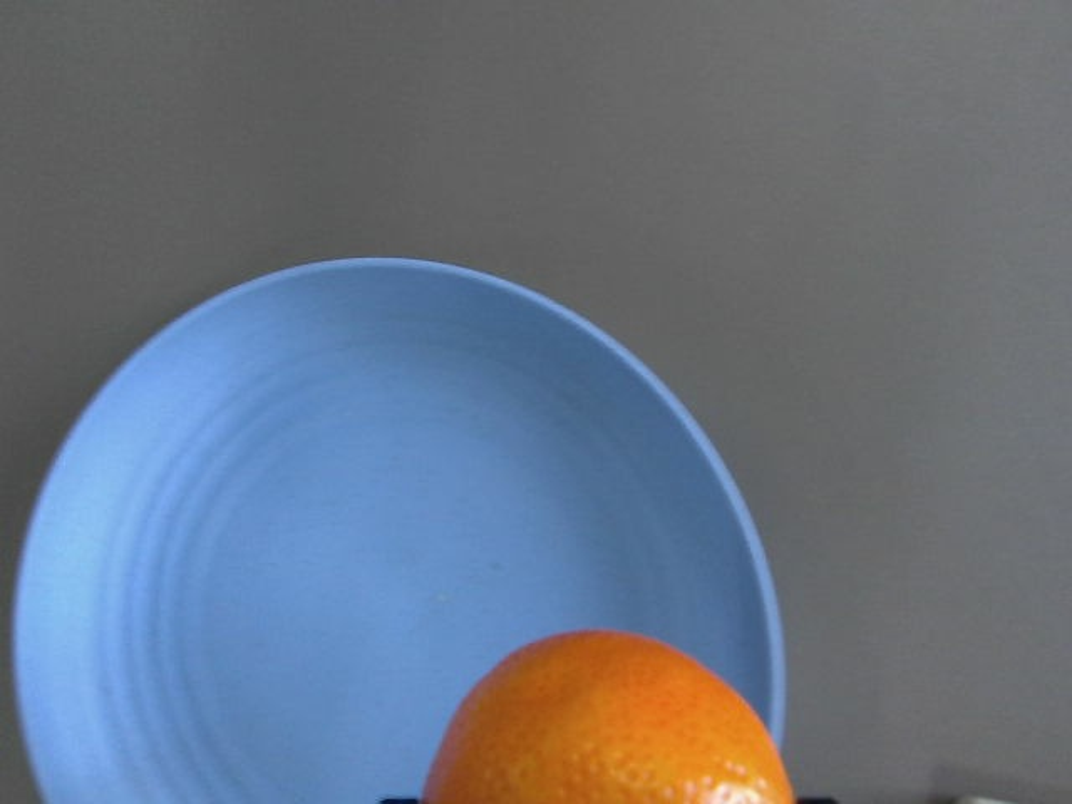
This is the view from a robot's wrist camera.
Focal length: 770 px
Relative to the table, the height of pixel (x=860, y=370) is 0.0 cm.
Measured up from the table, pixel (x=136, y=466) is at 1.6 cm.
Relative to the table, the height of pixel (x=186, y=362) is 2.2 cm.
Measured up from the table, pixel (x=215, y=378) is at 1.6 cm.
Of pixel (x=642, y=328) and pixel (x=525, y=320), pixel (x=642, y=328) is lower.
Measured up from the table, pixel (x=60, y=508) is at 2.6 cm.
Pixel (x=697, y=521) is 1.6 cm above the table.
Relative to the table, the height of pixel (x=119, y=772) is 1.5 cm.
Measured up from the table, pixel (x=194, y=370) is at 1.9 cm.
